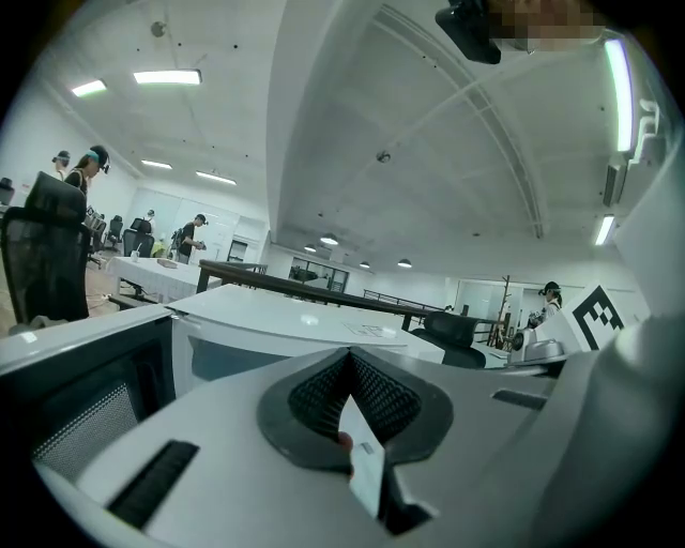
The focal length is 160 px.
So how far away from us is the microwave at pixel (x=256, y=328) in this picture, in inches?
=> About 6.8 in
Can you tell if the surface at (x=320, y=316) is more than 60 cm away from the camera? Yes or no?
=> No
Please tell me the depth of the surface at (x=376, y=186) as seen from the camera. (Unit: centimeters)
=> About 304.1 cm
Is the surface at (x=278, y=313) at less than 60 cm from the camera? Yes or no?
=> Yes
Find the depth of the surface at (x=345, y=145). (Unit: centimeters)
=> About 217.2 cm
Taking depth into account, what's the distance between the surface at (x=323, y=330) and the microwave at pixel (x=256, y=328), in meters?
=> About 0.102 m
